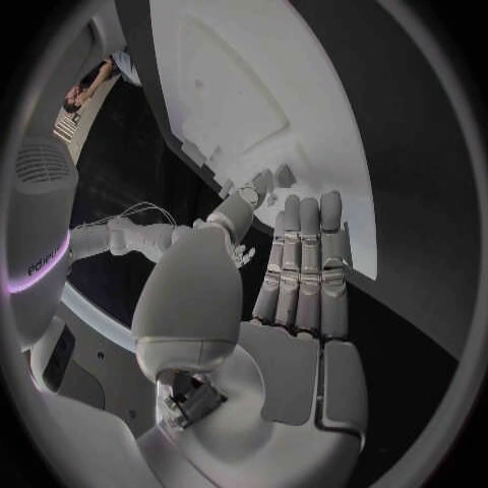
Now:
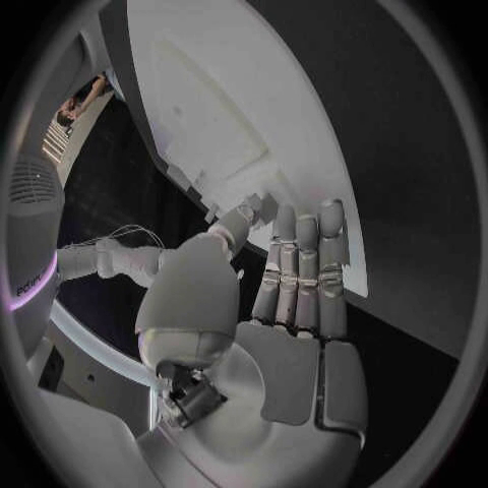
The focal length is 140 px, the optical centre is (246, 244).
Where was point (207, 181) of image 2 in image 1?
[223, 157]
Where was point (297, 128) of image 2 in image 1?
[317, 104]
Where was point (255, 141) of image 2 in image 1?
[277, 115]
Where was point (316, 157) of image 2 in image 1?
[334, 132]
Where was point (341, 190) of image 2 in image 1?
[355, 164]
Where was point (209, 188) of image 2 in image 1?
[224, 164]
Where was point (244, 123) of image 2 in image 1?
[267, 97]
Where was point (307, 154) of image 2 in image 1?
[325, 128]
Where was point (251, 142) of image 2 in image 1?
[273, 115]
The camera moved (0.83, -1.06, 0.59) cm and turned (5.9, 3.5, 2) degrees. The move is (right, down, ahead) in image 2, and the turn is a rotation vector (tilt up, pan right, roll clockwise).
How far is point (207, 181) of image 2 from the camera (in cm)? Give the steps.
In image 1: (223, 157)
Lens distortion: too large to triangulate
Depth ≈ 23.0 cm
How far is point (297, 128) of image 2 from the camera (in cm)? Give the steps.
In image 1: (317, 104)
Lens distortion: too large to triangulate
Depth ≈ 6.7 cm
